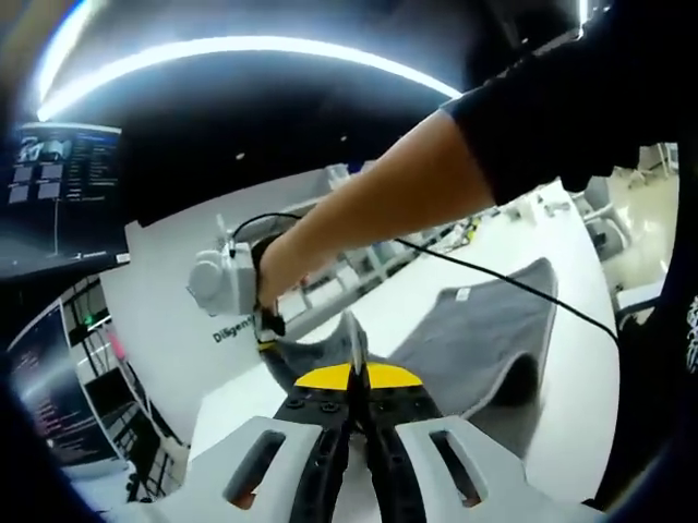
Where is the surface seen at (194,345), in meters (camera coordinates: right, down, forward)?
(-1.745, 0.948, 1.987)

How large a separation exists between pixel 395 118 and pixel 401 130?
55.7cm

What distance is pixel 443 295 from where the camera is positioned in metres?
0.608

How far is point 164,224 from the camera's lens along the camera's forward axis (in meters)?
2.144

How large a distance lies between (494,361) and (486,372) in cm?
2.3

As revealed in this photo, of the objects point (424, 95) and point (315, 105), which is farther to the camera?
point (424, 95)

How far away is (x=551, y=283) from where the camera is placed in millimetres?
321

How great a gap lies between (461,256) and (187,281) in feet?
8.856

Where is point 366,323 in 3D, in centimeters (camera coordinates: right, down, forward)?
(5.2, 22.9, 81.9)

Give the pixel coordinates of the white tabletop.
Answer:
(567, 272)

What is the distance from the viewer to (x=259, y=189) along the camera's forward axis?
3052 mm

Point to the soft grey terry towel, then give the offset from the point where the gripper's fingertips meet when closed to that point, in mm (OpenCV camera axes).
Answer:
(480, 327), offset (242, 76, 249)

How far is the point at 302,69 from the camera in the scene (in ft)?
5.535

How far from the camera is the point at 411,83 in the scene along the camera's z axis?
2596mm

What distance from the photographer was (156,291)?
6.208 feet

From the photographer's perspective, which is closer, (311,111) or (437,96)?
(311,111)

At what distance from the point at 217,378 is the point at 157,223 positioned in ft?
6.571

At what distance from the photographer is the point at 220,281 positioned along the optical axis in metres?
0.208

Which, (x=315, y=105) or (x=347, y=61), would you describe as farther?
(x=315, y=105)
